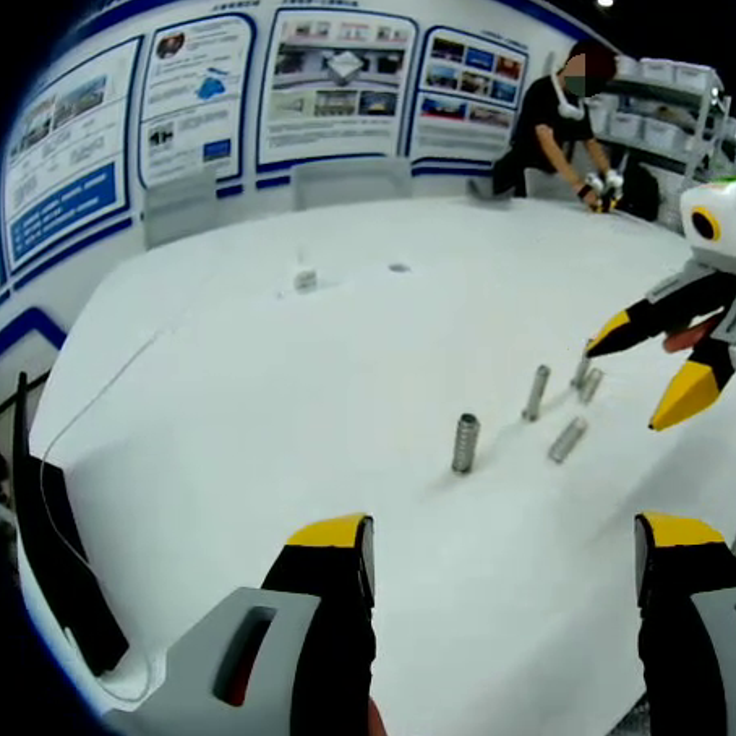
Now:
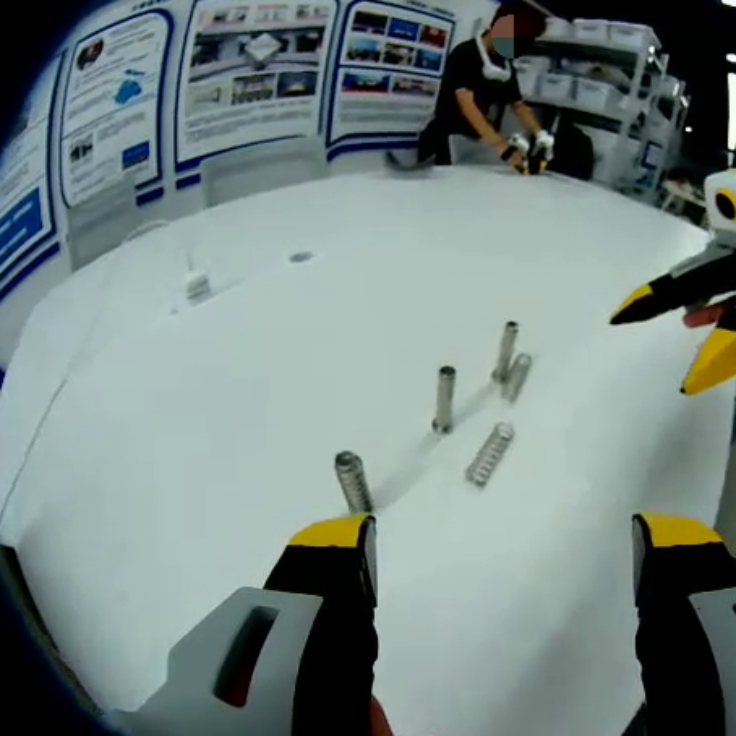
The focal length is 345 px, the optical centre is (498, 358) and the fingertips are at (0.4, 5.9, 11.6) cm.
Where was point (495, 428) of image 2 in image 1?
[572, 421]
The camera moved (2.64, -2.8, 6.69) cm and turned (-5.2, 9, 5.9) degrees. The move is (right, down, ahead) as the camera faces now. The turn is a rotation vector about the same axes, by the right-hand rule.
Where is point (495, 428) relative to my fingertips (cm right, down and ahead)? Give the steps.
In image 1: (572, 421)
Lens distortion: small
With the camera's turn undone = (572, 421) rotated by (5.2, -9, -5.9) degrees = (521, 383)
Parallax in y = 383 - 428 = -45 px
Pixels from centre = 383 - 358 = 25 px
Depth = (focal length * move down - pixels from centre * move ahead) / parallax = (345 * (-2.8) - 25 * 6.69) / (-45) = (-966 - 167.25) / (-45) = -1133.25 / (-45) = 25.2 cm
Right of the camera = (x - centre x) * depth / focal length = (495 - 498) * 25.2 / 345 = -0.2 cm
Down from the camera = (y - centre y) * depth / focal length = (428 - 358) * 25.2 / 345 = 5.1 cm
Offset = (right, down, depth) - fingertips = (-0.2, 5.1, 25.2) - (0.4, 5.9, 11.6) = (-0.6, -0.8, 13.6) cm
Would closing now pinch that exact spot? no
